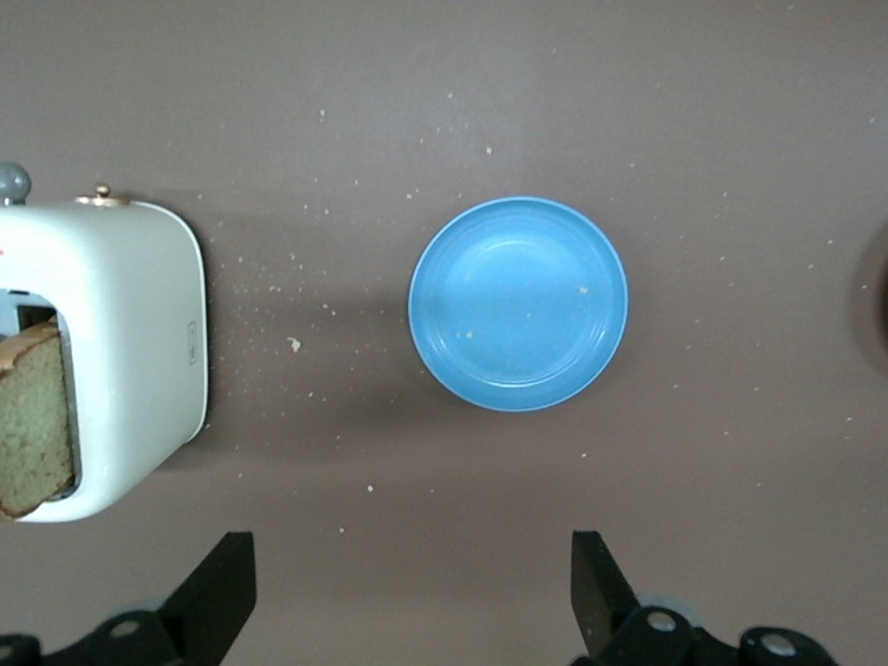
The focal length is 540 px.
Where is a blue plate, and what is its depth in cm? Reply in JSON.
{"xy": [518, 303], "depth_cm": 50.4}
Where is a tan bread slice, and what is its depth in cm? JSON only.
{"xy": [32, 432], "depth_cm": 33.2}
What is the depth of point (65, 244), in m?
0.335
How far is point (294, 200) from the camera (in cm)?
48.2
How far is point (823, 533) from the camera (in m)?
0.578
